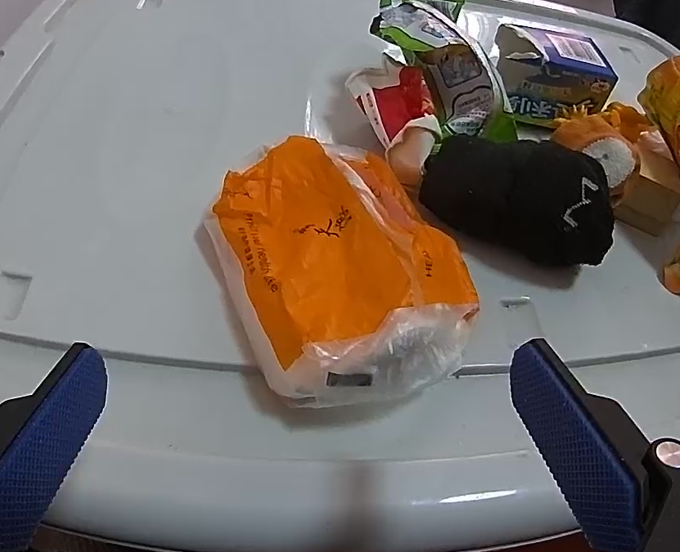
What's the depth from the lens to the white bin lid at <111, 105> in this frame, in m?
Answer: 0.273 meters
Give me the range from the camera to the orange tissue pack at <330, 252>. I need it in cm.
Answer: 18.5 centimeters
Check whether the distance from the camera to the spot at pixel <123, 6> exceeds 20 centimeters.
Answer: yes
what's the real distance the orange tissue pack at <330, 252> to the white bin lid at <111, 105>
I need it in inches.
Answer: 7.4 inches
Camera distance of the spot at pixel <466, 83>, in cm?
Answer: 25.1 centimeters
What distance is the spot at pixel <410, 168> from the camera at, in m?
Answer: 0.234 meters
